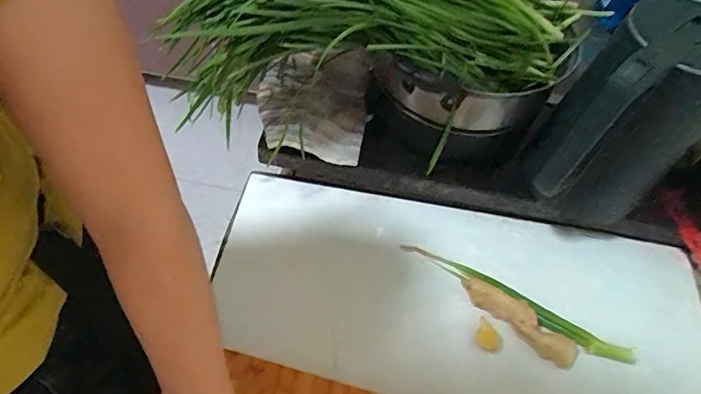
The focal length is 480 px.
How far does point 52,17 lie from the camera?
0.25 meters

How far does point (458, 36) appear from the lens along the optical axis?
54.1cm

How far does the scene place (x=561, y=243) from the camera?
25.78 inches

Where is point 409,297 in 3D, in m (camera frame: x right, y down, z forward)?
(0.072, 0.125, 0.595)

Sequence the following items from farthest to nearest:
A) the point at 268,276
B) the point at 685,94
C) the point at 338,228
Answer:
1. the point at 338,228
2. the point at 268,276
3. the point at 685,94

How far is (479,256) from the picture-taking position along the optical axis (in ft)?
2.06

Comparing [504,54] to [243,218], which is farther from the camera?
[243,218]

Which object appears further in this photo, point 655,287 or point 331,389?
point 655,287

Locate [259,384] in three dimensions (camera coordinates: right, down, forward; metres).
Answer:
(-0.096, 0.197, 0.489)

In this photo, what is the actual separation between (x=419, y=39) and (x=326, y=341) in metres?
0.35

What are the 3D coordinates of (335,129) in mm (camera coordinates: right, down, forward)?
(-21, -93, 661)

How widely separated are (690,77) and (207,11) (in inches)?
19.07

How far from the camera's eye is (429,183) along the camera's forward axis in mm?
641

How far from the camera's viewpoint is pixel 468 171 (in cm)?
61.5

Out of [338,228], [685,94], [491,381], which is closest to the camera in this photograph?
[685,94]

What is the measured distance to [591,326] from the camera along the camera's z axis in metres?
0.58

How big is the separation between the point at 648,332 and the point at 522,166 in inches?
9.45

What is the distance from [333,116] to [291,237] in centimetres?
17.9

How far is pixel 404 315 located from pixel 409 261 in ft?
0.25

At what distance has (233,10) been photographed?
0.49 m

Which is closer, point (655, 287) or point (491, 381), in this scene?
point (491, 381)

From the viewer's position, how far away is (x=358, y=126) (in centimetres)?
66.7

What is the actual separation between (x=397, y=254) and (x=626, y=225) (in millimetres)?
314
